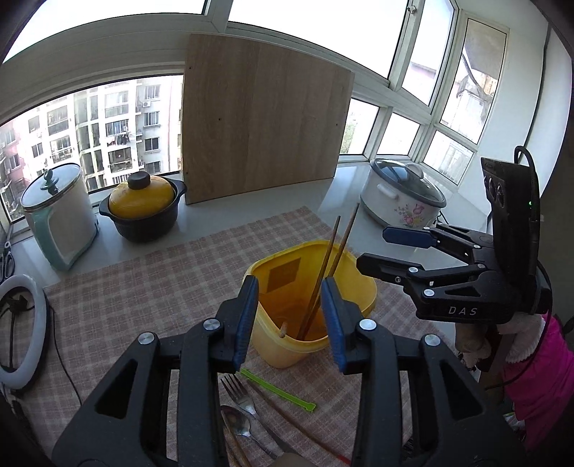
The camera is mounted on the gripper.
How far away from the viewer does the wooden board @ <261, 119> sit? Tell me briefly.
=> Approximately 0.517 m.
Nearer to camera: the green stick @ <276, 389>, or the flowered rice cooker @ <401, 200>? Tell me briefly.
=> It looks like the green stick is nearer.
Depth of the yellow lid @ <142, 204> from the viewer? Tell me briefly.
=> Looks like 0.348 m.
